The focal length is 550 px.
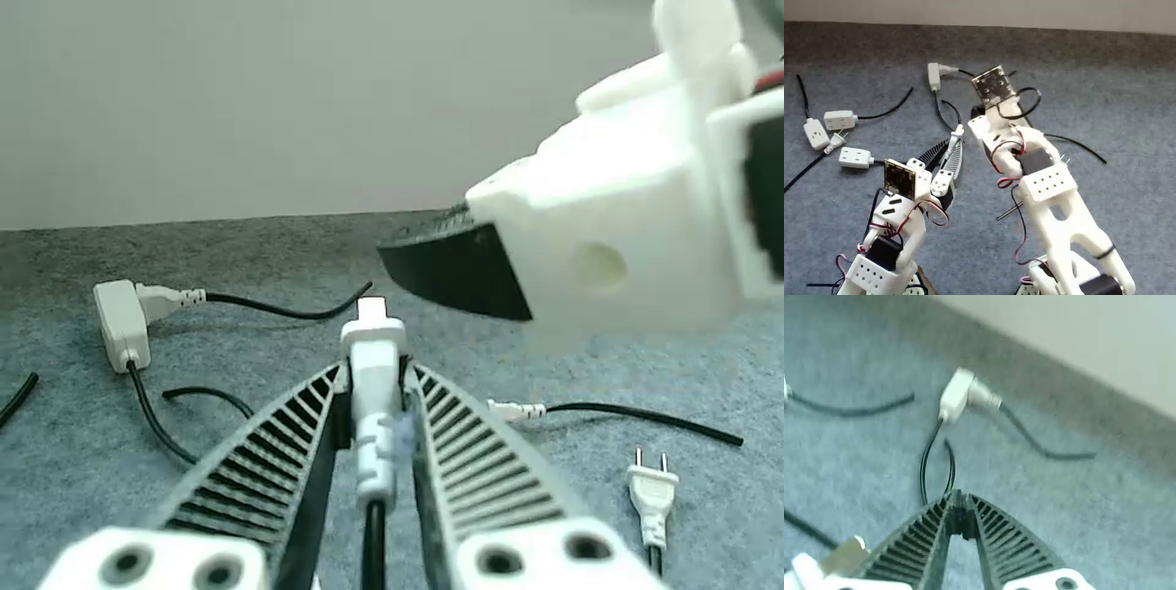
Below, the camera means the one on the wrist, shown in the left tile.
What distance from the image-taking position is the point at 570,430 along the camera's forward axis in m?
0.332

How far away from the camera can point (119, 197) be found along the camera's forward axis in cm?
42.9

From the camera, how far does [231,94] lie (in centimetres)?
42.1

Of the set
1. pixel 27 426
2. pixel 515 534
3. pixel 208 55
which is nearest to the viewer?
pixel 515 534

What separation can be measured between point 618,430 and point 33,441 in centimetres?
32.9

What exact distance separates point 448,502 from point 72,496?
249mm

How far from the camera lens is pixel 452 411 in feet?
0.359

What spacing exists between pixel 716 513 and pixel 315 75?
393mm

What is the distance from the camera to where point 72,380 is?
0.339m

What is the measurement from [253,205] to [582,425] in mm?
310

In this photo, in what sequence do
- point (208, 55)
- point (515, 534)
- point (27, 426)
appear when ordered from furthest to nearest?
1. point (208, 55)
2. point (27, 426)
3. point (515, 534)

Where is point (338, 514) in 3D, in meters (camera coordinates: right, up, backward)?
(-0.026, -0.103, -0.266)

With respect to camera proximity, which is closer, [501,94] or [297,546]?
[297,546]

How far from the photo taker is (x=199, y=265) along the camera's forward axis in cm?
45.7

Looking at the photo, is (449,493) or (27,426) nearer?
(449,493)

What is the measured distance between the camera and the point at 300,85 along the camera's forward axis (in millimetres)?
435

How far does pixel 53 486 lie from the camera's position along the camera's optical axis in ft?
0.885

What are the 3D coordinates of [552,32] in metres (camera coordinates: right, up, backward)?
(0.140, 0.231, -0.485)

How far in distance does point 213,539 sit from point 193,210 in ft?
1.373

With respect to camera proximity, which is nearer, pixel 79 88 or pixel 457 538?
pixel 457 538

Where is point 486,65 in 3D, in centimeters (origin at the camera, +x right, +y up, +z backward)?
(8.1, 20.0, -48.1)

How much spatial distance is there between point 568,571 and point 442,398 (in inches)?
1.98

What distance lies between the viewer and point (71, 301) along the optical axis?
0.409m
